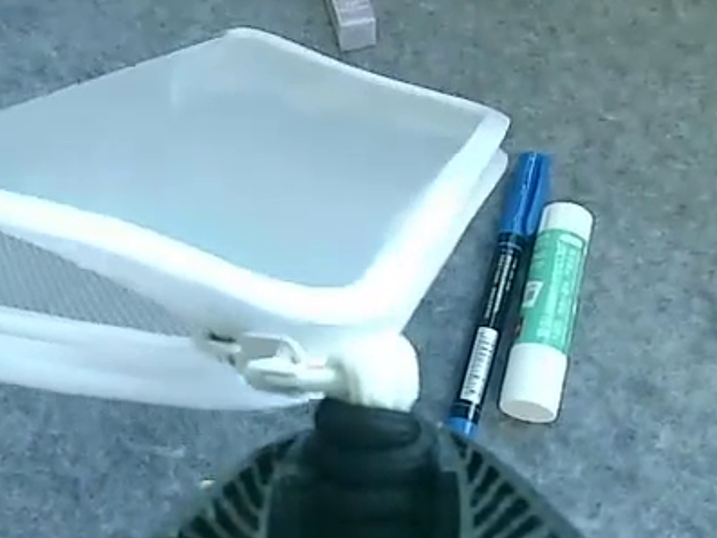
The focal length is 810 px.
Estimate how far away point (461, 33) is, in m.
0.364
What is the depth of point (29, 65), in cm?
34.7
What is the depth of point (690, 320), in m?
0.302
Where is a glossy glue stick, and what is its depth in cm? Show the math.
Position in the image: (530, 392)
Edge pixels: (520, 306), (575, 317)
Apparent size = √((575 − 520)² + (317 − 306)²) = 56 px
Real size ≈ 2.0 cm
Distance = focal length × real size / apparent size = 810 × 2.0 / 56 = 28.9 cm
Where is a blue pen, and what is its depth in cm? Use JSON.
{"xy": [526, 203], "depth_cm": 31.8}
